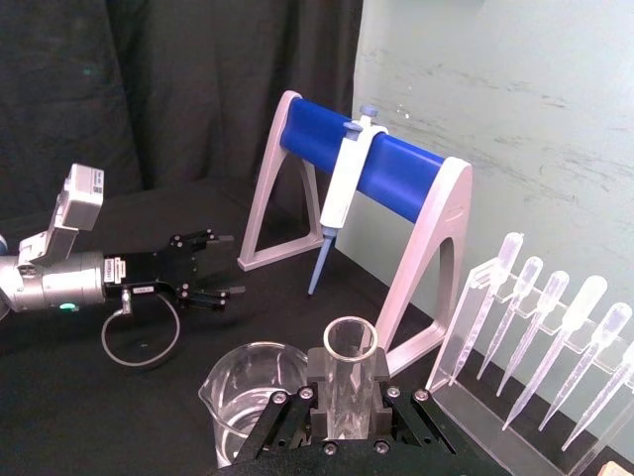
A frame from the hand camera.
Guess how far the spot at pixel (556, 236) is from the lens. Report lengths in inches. approx. 27.1in
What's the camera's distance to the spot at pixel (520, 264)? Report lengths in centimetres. approx. 75.1cm
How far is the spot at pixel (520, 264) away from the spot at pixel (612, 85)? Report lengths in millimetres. approx. 332mm
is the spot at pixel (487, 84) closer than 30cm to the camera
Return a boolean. false
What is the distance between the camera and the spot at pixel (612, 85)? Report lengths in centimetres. approx. 56.9cm
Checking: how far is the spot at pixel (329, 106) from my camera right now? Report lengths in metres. approx. 0.895m
